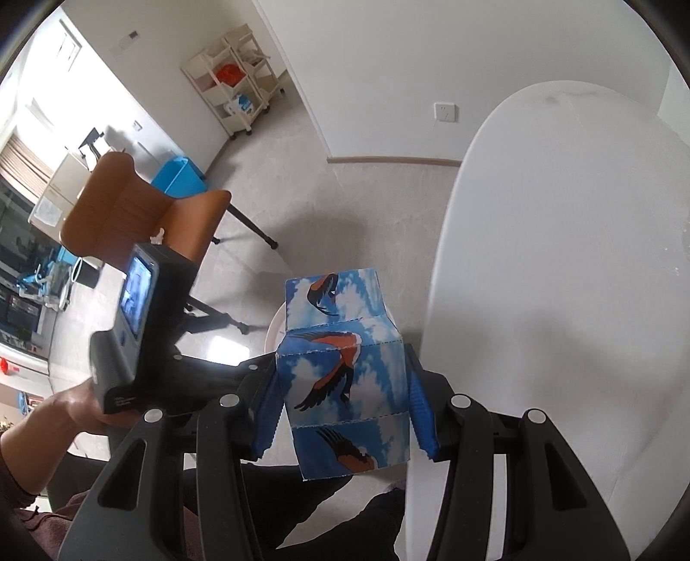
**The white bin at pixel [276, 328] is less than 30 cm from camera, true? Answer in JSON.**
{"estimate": false}

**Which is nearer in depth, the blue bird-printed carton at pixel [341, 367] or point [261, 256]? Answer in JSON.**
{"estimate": "blue bird-printed carton at pixel [341, 367]"}

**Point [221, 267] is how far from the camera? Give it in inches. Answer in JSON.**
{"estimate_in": 53.6}

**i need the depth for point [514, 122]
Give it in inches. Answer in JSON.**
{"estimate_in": 10.9}

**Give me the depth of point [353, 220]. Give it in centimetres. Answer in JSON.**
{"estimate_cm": 122.7}

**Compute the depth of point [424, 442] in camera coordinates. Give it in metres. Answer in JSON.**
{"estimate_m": 0.076}

